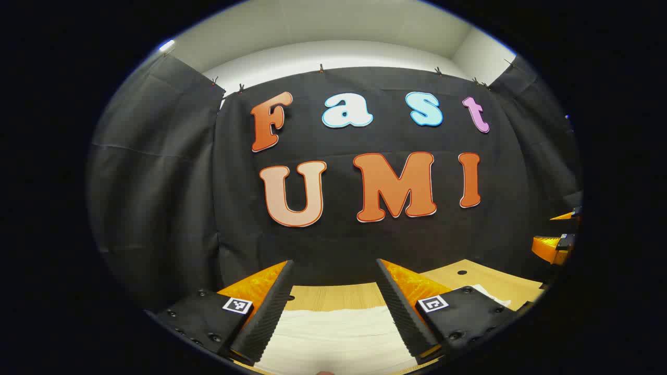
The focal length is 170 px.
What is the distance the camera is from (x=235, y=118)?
810 millimetres

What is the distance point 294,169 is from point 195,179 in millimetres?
576

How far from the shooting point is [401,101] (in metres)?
0.766

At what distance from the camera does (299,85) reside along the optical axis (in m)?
0.799

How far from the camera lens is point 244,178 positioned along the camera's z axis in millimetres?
779

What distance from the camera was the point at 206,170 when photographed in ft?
2.461

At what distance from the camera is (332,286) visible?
2.592 feet

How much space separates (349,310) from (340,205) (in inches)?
21.64

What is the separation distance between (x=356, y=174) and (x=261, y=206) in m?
0.489

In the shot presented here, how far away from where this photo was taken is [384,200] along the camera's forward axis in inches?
28.02

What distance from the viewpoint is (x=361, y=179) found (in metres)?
0.739

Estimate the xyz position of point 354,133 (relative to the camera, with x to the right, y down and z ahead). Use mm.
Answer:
(108, -315, 761)

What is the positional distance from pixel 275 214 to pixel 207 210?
0.405m

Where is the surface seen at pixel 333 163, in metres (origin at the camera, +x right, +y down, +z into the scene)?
(0.004, -0.136, 0.748)

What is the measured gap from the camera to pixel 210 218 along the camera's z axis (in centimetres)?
71.1

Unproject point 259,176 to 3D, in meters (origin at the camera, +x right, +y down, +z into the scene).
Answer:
(-0.364, -0.079, 0.779)

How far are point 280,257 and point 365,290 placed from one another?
48.4cm

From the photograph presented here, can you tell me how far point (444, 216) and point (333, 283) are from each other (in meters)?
0.694
